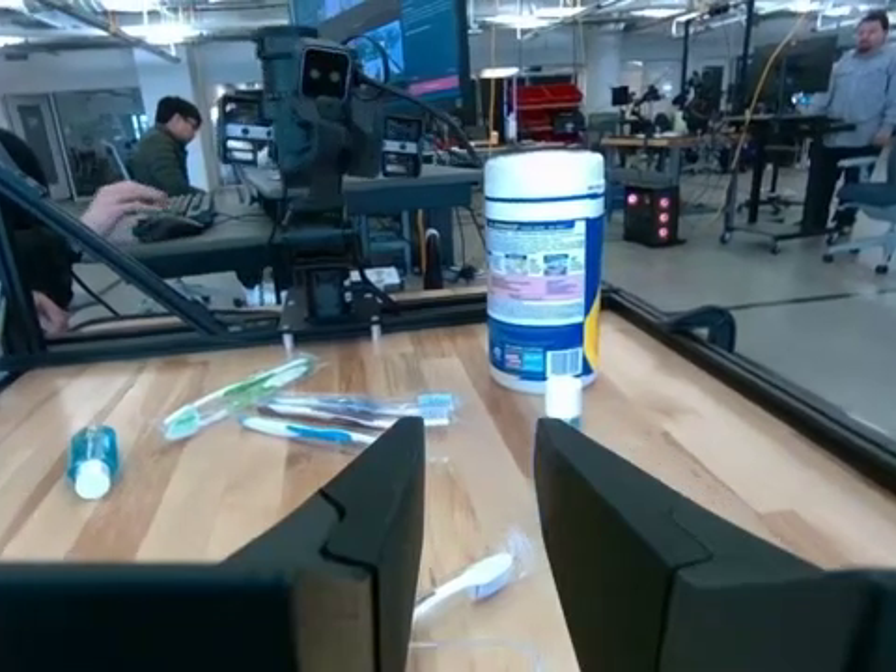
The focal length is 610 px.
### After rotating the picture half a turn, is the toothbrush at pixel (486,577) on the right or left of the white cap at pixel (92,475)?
Left

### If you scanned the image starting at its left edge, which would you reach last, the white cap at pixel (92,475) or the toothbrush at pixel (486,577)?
The toothbrush

